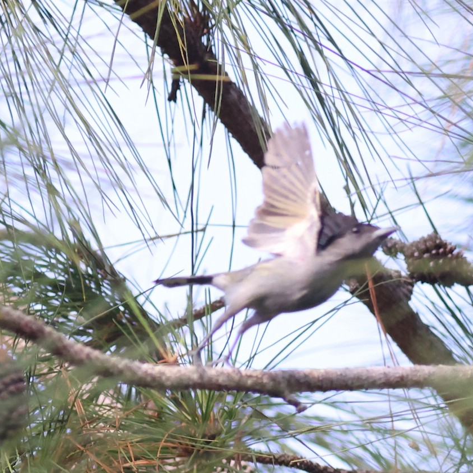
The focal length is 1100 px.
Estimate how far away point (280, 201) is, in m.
0.647
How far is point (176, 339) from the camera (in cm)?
70.0
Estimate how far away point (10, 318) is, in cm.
47.8
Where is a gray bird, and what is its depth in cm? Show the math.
Location: (291, 242)
Opposite edges: (228, 357), (305, 128)
Size in pixels = √((305 - 228)² + (357 - 128)²) = 242 px
Actual size ≈ 14.0 cm
Distance from the camera = focal length × actual size / size in pixels = 1100 × 14.0 / 242 = 63.6 cm
